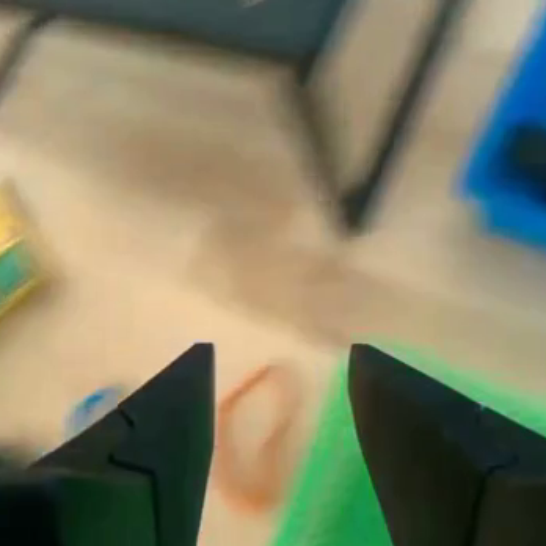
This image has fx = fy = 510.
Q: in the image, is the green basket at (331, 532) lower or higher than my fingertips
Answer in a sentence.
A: The green basket at (331, 532) is lower in the image.
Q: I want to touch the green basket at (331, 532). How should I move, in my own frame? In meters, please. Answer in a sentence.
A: That's 0.033 m right, 0.143 m down and 0.089 m forward.
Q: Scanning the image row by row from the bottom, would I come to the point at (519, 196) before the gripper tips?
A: No.
